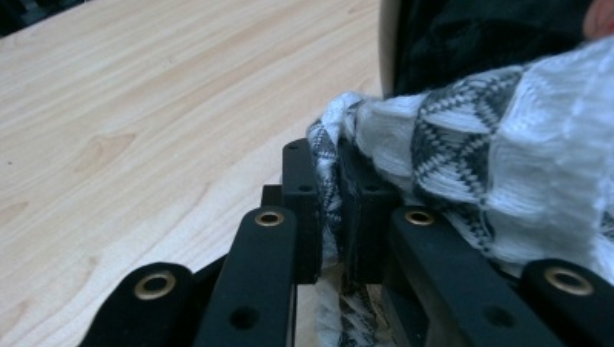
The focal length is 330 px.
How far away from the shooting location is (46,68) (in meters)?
0.245

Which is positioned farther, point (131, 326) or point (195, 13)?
point (195, 13)

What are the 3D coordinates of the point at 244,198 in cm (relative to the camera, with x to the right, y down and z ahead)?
(-3.1, 1.3, 16.8)

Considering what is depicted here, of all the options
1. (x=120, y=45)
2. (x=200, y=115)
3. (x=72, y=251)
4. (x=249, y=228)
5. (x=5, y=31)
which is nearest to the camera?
(x=249, y=228)

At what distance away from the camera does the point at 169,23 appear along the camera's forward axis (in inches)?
10.33

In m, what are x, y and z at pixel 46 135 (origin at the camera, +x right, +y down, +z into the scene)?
(-0.164, -0.024, 0.205)

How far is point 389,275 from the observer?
0.259ft

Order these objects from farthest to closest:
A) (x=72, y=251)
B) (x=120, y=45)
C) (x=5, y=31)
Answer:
1. (x=5, y=31)
2. (x=120, y=45)
3. (x=72, y=251)

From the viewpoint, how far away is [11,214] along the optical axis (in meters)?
0.175

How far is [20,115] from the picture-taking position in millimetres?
217

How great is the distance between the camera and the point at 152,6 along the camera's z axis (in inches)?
10.96

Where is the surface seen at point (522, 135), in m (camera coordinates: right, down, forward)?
(0.039, -0.007, 0.061)

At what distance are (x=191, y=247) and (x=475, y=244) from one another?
0.125 meters

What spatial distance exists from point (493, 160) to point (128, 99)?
0.222 m

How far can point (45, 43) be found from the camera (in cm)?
26.3

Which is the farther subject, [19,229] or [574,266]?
[19,229]

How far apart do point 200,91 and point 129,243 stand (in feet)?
0.344

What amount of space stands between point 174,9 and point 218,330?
11.51 inches

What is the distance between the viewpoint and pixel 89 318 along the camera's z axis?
14.1 centimetres

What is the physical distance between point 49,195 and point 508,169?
214mm

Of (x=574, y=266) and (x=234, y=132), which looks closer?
(x=574, y=266)

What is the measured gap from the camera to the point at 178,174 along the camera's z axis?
18.0cm

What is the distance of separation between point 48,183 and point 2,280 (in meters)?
0.054
